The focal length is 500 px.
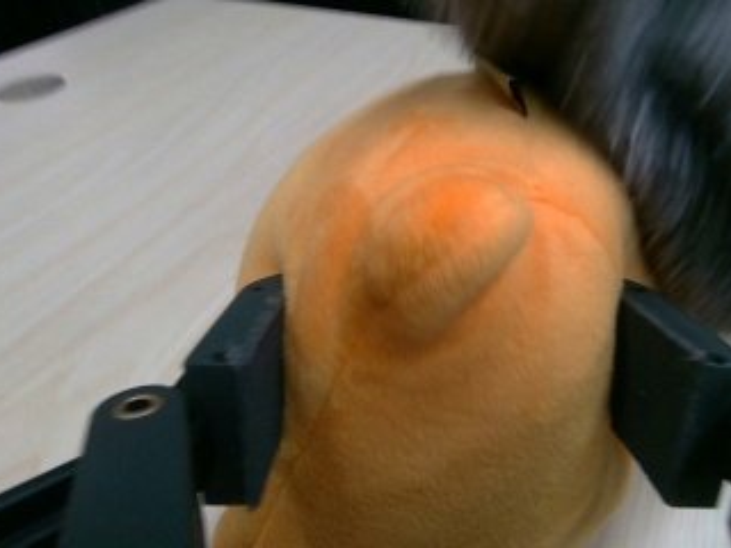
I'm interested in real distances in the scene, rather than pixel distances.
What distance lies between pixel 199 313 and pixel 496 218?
0.569 ft

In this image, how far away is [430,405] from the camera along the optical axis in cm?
7.5

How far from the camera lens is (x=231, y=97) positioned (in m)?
0.37

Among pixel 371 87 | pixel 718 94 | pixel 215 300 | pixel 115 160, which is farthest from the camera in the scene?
pixel 371 87

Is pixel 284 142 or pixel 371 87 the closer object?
pixel 284 142

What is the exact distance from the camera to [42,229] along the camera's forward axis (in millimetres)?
268

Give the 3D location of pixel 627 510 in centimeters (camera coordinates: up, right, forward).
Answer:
(-7.2, 8.0, 14.5)

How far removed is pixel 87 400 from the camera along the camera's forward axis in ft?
0.62

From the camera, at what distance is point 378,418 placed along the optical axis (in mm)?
77

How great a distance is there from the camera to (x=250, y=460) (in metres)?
0.07

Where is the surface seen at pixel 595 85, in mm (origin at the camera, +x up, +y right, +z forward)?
(39, 48, 100)

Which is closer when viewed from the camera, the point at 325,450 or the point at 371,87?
the point at 325,450

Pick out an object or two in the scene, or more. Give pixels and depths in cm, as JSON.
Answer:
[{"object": "orange plush toy", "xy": [439, 332], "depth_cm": 7.4}]

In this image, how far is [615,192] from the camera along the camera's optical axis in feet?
0.28

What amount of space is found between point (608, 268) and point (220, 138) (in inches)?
11.56

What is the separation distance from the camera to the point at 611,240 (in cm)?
8.2

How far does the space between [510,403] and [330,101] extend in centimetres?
32.0
